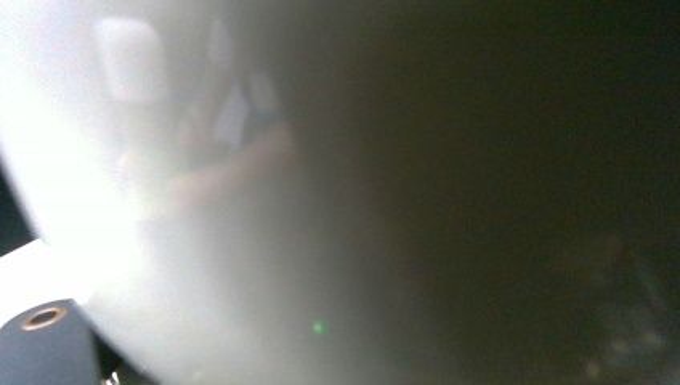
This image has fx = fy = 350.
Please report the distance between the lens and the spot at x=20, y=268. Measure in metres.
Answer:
0.375
